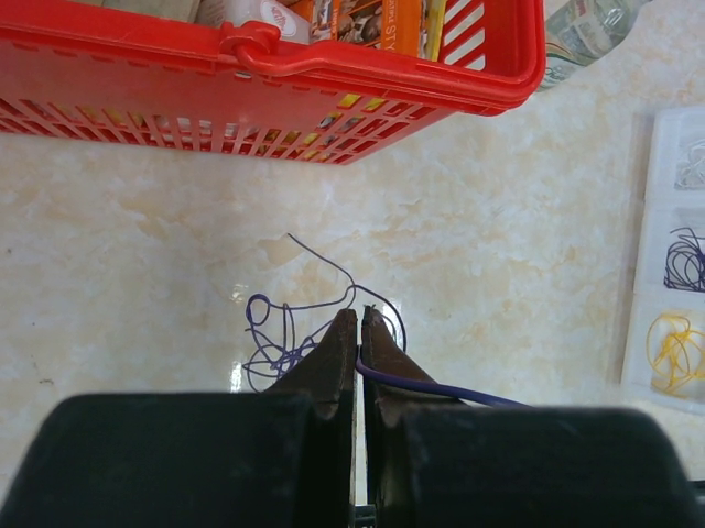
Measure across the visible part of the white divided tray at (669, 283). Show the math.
Real size ≈ 35.8 cm
Edge pixels: (663, 112), (663, 404)
Size in pixels = 404 − 112 = 292 px
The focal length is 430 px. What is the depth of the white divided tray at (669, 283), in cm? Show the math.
Depth = focal length × real size / size in pixels = 430 × 35.8 / 292 = 52.7 cm
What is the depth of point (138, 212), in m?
0.377
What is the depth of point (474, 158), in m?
0.487
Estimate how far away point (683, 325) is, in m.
0.556
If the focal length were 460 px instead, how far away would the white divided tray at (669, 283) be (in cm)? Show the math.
Depth = focal length × real size / size in pixels = 460 × 35.8 / 292 = 56.4 cm
